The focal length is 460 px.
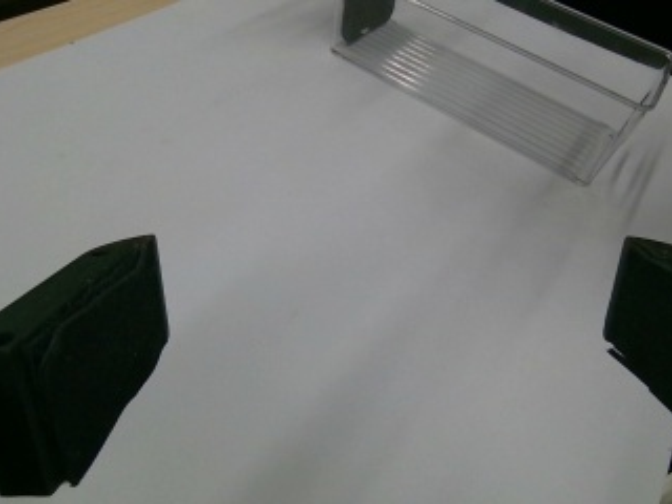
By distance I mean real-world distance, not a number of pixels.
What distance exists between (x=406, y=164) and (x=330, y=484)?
0.724ft

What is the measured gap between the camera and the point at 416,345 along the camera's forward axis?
0.248 metres

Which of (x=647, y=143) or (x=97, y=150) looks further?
(x=647, y=143)

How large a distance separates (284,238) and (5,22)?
0.359 m

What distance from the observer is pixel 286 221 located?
0.291 metres

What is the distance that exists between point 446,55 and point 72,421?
44.5 cm

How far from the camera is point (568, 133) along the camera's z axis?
379mm

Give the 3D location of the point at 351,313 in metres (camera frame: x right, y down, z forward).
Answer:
(0.009, 0.035, 0.256)

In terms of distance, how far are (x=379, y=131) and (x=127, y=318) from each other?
30.5 cm

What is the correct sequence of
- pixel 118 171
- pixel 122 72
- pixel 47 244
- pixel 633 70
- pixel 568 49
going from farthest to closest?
1. pixel 568 49
2. pixel 633 70
3. pixel 122 72
4. pixel 118 171
5. pixel 47 244

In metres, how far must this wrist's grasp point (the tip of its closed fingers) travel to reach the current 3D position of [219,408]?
0.146

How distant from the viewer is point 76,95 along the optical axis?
34.0 cm

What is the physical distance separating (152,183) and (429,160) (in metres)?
0.195

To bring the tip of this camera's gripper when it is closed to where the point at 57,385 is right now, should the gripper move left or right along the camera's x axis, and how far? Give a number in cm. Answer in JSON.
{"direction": "left", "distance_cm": 5.2}

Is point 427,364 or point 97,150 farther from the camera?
point 97,150

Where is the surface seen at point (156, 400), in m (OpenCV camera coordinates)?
(-0.084, 0.069, 0.217)

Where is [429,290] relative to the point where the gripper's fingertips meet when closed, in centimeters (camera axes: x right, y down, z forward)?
(4.1, 2.1, 16.0)

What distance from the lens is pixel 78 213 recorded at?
277mm

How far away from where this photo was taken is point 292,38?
42.0 cm

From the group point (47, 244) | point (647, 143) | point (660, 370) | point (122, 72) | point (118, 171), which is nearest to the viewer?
point (660, 370)

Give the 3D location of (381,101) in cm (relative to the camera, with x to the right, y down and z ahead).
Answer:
(3.8, -12.5, 37.8)

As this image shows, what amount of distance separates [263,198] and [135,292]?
0.226 m

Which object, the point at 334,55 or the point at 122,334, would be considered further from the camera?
the point at 334,55

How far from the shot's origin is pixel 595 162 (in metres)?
0.359

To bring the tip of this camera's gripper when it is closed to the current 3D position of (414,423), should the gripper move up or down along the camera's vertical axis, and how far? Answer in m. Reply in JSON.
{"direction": "down", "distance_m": 0.082}

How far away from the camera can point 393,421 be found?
22.2 cm

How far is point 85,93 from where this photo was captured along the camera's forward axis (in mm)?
342
